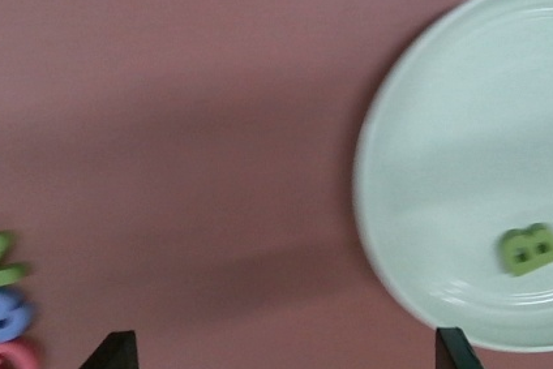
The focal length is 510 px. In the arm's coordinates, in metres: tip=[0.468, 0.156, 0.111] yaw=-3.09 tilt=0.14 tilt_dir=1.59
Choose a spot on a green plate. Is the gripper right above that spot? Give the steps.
Green plate: at (552, 158)
Spot straight below the gripper: (298, 208)
Error right in the picture ≈ 0.136 m
Error up in the picture ≈ 0.027 m
Picture right, in the arm's axes = (cos(yaw), sin(yaw)) = (cos(-3.09), sin(-3.09)) = (-0.999, -0.052)
Picture up, in the arm's axes = (-sin(yaw), cos(yaw)) = (0.052, -0.999)
Move = error right × picture right + error up × picture up = 0.136 × (-0.999, -0.052) + 0.027 × (0.052, -0.999) = (-0.134, -0.034) m
Goal = tip + move = (0.468, 0.156) + (-0.134, -0.034) = (0.334, 0.122) m
Distance to move = √((-0.134)² + (-0.034)²) = 0.138 m
Lined up (within 0.02 m)? 0.138 ≥ 0.02, so no
